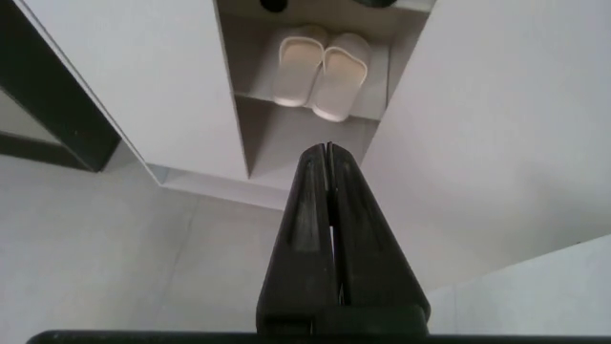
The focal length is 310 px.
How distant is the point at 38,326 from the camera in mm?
708

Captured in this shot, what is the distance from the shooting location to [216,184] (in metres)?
0.934

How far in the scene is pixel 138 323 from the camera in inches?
29.49

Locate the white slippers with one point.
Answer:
[298, 69]
